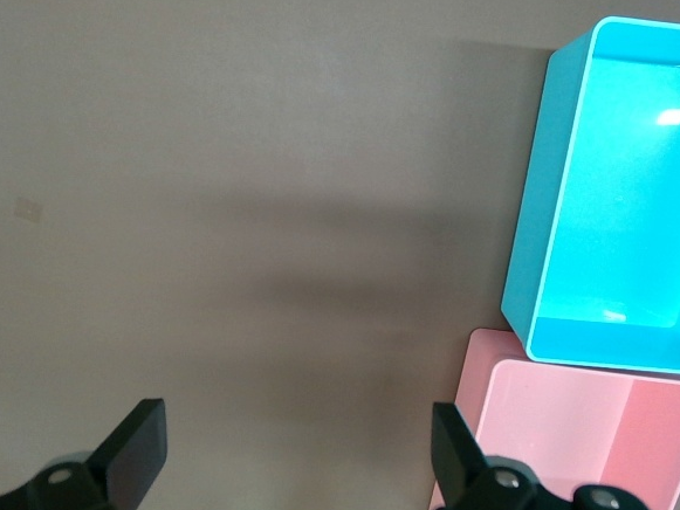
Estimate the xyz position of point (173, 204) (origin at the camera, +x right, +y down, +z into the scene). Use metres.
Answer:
(-0.189, -0.058, 0.509)

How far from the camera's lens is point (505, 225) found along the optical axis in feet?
1.721

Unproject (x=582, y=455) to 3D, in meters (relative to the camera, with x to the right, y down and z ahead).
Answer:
(0.319, 0.264, 0.600)

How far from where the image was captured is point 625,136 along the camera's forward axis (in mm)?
499

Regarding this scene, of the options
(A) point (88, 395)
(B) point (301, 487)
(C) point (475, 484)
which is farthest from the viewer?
(B) point (301, 487)

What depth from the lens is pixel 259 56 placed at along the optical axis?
0.472 metres

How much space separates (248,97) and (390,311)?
0.961 feet

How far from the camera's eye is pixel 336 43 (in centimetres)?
47.1

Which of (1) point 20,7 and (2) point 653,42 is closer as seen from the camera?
(2) point 653,42

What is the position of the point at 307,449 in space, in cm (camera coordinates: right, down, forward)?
(-4.3, 25.4, 59.2)

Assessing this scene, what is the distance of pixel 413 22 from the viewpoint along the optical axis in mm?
467

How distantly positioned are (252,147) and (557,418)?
1.663ft

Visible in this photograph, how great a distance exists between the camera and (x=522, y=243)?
505 millimetres

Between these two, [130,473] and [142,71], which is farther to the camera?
[142,71]

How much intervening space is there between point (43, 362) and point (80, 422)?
0.092 meters

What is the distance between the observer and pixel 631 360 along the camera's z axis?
0.465 metres

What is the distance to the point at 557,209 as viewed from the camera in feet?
1.406

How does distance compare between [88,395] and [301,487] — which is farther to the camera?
[301,487]

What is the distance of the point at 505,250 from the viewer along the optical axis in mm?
532

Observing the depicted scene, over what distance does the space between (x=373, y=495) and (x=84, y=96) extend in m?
0.605

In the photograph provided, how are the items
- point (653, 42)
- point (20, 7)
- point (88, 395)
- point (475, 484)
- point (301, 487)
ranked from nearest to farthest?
1. point (475, 484)
2. point (653, 42)
3. point (20, 7)
4. point (88, 395)
5. point (301, 487)

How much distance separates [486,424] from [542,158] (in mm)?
338

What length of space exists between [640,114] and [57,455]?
82.0 centimetres
